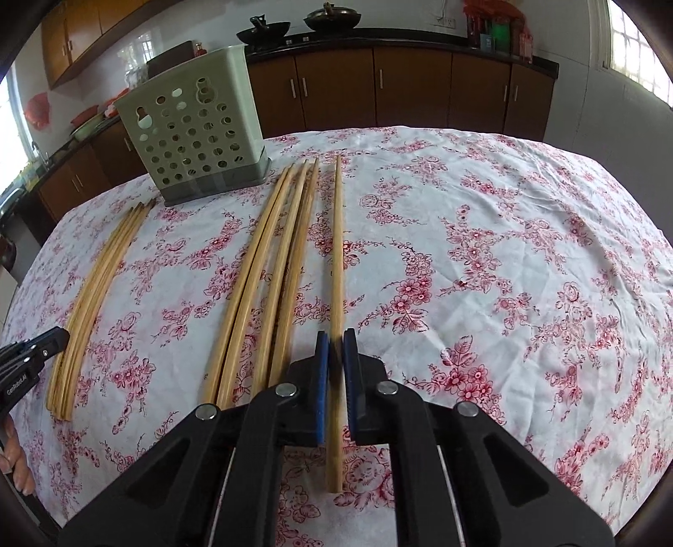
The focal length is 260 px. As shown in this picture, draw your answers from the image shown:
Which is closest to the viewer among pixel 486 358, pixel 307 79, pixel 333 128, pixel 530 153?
pixel 486 358

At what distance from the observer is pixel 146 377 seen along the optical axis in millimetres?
122

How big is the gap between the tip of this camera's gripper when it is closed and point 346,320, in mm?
16

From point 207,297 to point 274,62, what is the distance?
4.305 ft

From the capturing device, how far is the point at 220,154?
213 millimetres

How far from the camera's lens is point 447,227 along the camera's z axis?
182 mm

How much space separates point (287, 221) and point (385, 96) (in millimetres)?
1285

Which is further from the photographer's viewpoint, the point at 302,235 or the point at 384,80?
the point at 384,80

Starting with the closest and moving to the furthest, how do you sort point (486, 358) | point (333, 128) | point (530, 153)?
point (486, 358)
point (530, 153)
point (333, 128)

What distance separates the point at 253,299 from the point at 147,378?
9.0 cm

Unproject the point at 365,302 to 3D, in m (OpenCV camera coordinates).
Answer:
(0.017, 0.017, 0.146)

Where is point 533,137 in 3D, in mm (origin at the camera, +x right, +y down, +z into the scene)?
(1286, -888, 1153)

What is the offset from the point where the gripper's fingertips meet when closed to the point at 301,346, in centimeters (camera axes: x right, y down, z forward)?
(-1.9, 0.2, 0.3)

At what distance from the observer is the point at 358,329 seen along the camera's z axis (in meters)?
0.135

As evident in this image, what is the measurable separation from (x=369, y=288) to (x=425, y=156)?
0.634ft

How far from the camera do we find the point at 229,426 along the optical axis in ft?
0.219

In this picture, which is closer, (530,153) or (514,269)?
(514,269)

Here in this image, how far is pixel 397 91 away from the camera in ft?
3.497

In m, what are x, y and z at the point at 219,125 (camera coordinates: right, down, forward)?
(-0.105, -0.132, 0.188)

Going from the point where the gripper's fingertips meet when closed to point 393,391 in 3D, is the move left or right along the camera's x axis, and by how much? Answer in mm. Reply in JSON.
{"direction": "right", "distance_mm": 17}

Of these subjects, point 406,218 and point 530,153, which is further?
point 530,153

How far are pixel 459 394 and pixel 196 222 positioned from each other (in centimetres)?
24.4

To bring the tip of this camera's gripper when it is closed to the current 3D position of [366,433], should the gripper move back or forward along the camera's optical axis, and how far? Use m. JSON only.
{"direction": "back", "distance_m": 0.063}

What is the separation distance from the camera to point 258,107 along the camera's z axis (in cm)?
111.4

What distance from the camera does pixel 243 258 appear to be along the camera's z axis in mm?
177

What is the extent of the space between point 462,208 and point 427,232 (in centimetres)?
5.1

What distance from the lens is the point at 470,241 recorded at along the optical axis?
6.62 inches
